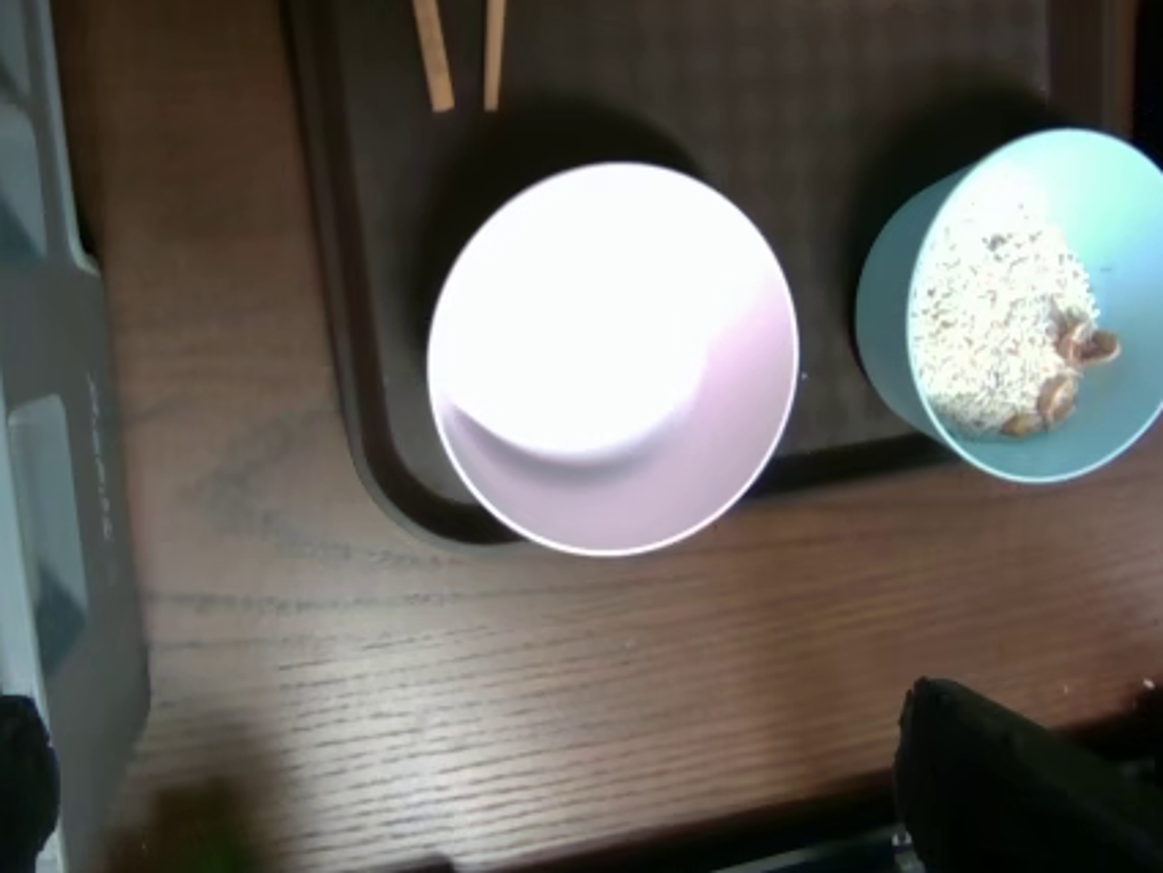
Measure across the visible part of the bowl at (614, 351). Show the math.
Physical size ~ 12.0 cm
Edges: (612, 165), (612, 554)
Size in the image = 554 - 165 = 389 px
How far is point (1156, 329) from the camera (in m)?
0.32
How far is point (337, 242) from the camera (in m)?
0.29
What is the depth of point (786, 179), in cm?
32.3
